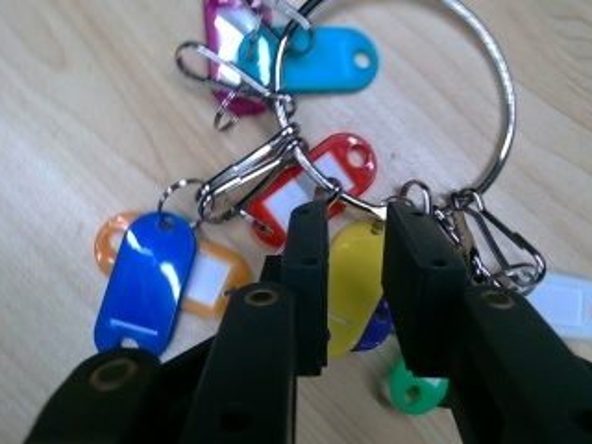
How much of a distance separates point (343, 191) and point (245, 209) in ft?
0.106

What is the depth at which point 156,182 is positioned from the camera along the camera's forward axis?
131mm

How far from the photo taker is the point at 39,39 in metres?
0.129

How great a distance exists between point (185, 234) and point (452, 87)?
10.7 cm

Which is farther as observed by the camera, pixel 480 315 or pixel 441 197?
pixel 441 197

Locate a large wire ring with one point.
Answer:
(496,111)

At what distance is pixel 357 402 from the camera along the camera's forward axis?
0.438ft

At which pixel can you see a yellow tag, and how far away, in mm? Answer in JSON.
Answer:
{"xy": [352, 278], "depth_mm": 106}

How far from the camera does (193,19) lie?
13.5cm

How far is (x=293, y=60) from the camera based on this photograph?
132mm

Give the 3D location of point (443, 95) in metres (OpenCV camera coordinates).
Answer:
(0.054, -0.046, 0.143)

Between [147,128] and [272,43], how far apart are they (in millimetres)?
49

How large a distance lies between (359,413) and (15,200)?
0.418 feet

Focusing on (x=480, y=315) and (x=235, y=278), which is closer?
(x=480, y=315)

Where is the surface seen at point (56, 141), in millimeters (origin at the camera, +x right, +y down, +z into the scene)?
(-73, -25, 128)

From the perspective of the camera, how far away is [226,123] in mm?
134

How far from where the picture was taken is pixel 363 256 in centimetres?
11.1

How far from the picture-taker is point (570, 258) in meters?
0.146
